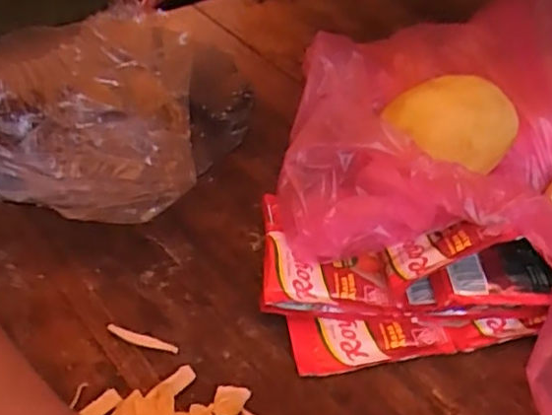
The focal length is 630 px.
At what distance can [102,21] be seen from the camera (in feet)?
1.413

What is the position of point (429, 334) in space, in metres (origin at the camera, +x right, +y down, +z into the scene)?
(0.077, 0.063, 0.304)

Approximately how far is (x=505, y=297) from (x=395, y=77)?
0.487 feet

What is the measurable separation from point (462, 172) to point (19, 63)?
0.295 metres

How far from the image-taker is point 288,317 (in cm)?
30.2

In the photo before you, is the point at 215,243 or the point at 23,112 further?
the point at 23,112

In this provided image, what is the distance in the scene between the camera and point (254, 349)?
11.69 inches

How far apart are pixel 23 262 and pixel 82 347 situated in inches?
2.54

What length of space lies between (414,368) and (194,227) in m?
0.144

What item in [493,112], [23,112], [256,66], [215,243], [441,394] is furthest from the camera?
[256,66]

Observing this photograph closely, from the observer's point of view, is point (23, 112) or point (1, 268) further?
point (23, 112)

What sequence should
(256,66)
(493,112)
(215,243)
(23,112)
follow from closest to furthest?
(493,112), (215,243), (23,112), (256,66)

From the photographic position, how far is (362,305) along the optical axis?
309mm

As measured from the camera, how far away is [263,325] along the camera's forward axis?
1.000 feet

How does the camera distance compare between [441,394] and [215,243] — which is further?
[215,243]

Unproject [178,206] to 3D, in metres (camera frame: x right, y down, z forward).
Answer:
(-0.054, 0.000, 0.357)

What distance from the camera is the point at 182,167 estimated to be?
0.320 m

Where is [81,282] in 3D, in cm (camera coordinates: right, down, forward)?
(-9.7, 3.8, 32.1)

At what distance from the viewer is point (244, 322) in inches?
12.07

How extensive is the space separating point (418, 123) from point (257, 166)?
0.363ft

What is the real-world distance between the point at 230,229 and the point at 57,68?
0.556ft

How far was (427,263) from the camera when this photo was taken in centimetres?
30.4

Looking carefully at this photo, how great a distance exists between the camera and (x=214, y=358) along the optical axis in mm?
293
